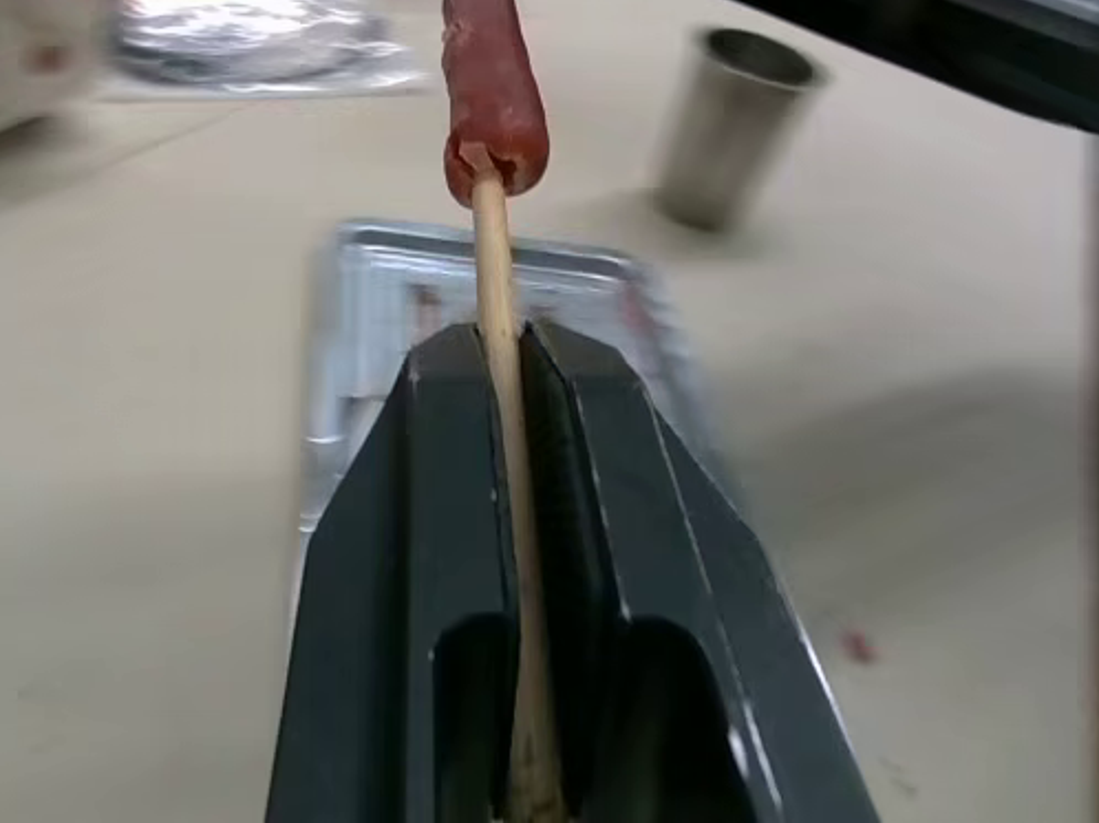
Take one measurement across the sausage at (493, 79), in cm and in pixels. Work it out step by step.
True span ≈ 1.4 cm
Edge pixels: (447, 81), (535, 79)
Span in the image = √((535 − 447)² + (81 − 79)²) = 88 px
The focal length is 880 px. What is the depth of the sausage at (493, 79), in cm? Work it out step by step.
Distance from the camera = focal length × true span ÷ span in the image = 880 × 1.4 ÷ 88 = 14.0 cm
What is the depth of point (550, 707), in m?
0.068
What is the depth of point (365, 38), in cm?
46.9
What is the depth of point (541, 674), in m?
0.070
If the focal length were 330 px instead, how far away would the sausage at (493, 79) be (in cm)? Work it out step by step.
Distance from the camera = focal length × true span ÷ span in the image = 330 × 1.4 ÷ 88 = 5.2 cm
